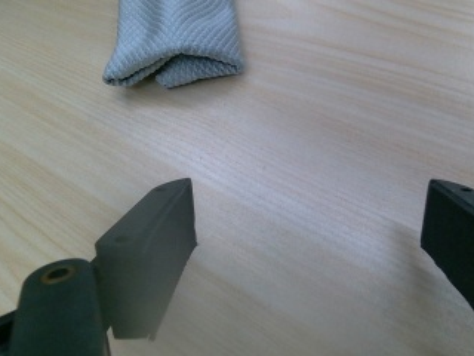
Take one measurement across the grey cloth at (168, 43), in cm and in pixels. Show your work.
Physical size ≈ 6.4 cm
Edge pixels: (116, 43), (239, 43)
Apparent size = 239 - 116 = 123 px
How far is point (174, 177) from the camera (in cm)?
14.1
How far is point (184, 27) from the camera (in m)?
0.148
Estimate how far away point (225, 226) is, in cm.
12.9
